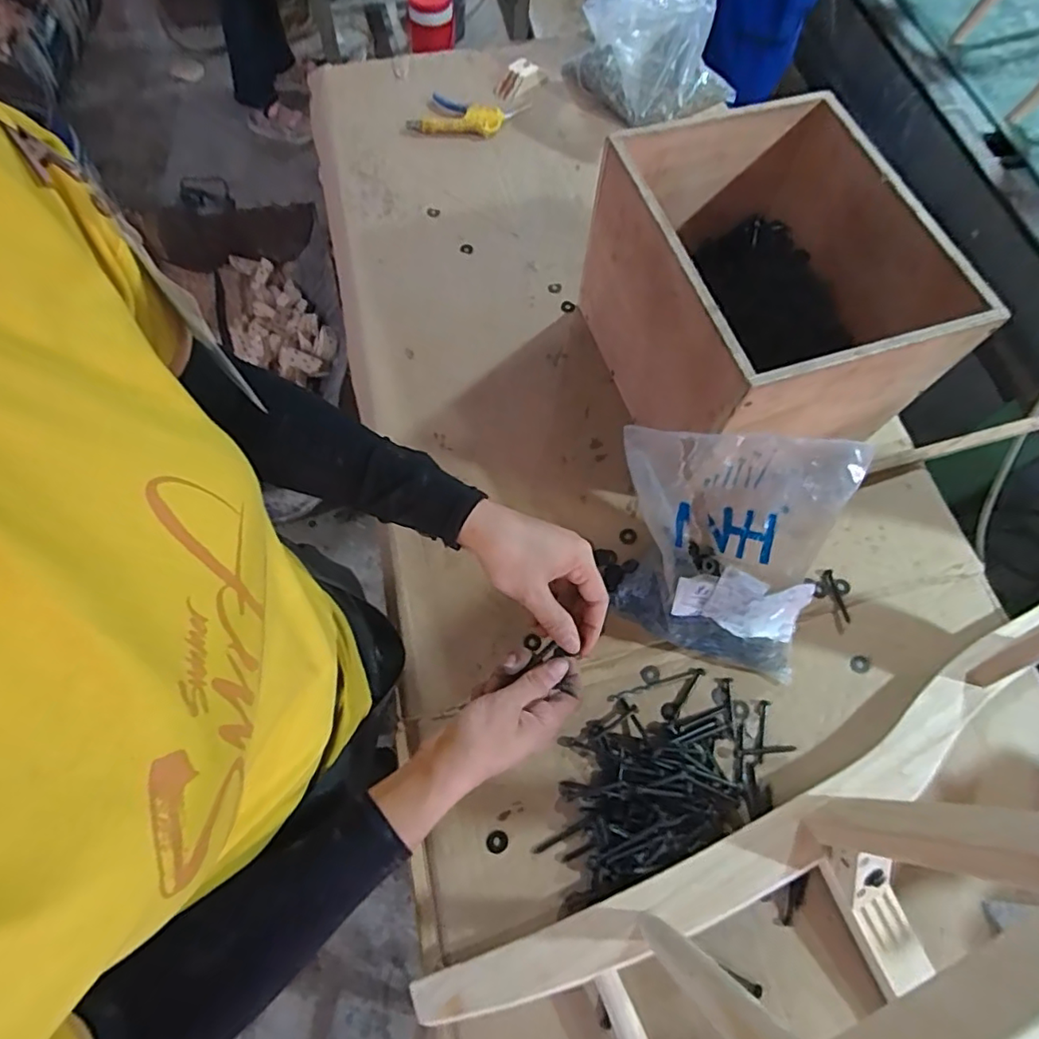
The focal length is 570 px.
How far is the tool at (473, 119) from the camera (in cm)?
93.7
